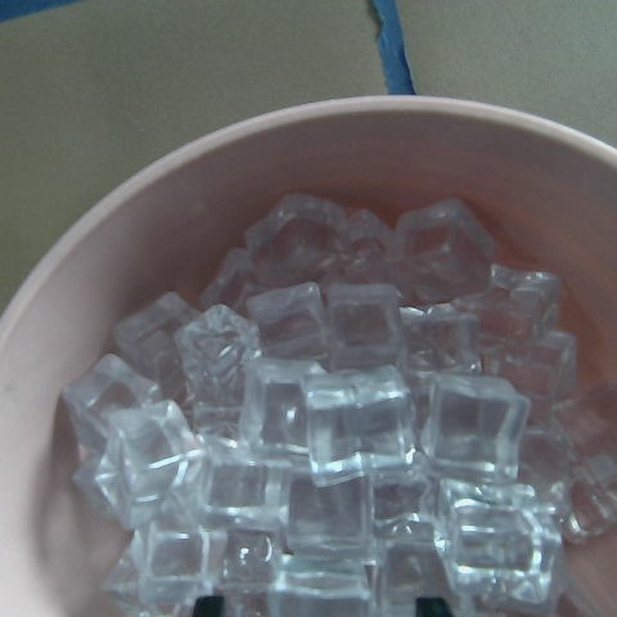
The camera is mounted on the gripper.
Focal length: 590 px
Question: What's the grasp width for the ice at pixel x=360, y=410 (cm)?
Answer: Best guess: 2.7 cm.

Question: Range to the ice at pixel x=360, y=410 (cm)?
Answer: I'd say 14.4 cm.

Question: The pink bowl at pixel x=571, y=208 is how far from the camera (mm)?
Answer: Around 150 mm.

